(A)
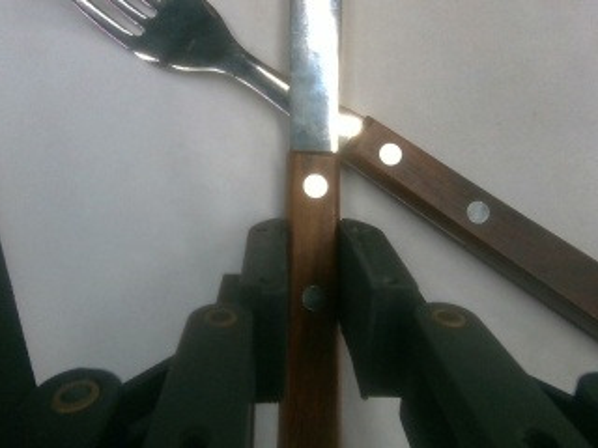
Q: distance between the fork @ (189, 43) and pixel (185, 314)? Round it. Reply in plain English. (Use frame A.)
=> Straight line: 8 cm.
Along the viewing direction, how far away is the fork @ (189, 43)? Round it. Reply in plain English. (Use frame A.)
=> It's roughly 11 cm from the lens.
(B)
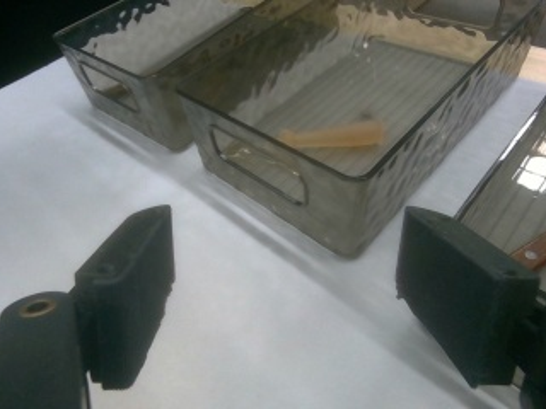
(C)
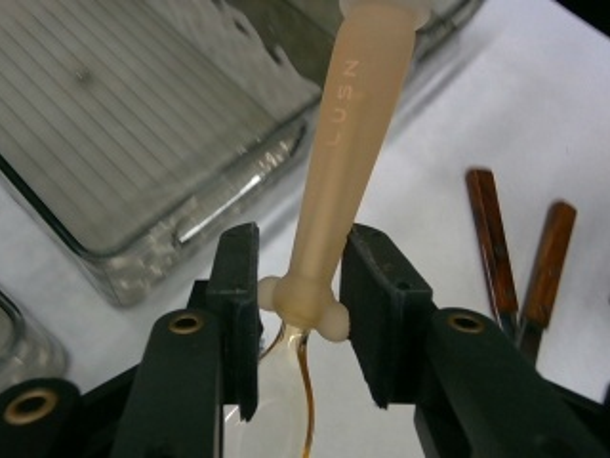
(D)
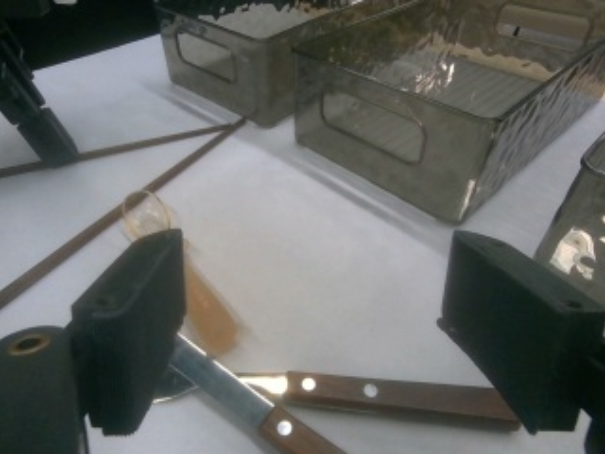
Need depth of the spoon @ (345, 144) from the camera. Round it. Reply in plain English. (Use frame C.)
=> Close to 9 cm.
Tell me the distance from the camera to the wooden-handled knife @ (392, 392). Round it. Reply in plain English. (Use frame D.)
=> Looks like 18 cm.
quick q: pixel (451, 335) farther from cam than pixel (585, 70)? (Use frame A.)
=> no
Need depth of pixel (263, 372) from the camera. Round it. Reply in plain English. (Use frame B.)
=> That's 20 cm.
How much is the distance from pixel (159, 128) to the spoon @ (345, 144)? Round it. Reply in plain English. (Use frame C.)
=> roughly 18 cm
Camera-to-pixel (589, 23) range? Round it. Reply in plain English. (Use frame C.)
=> 45 cm.
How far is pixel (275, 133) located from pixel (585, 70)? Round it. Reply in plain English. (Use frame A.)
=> I get 9 cm.
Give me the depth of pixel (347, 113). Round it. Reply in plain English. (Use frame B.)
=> 33 cm, roughly.
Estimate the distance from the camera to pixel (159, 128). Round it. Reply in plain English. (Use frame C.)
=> Around 24 cm.
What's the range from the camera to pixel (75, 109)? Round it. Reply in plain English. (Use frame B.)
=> Roughly 39 cm.
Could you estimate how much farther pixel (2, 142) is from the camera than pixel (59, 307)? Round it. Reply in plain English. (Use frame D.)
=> Pixel (2, 142) is farther by 12 cm.
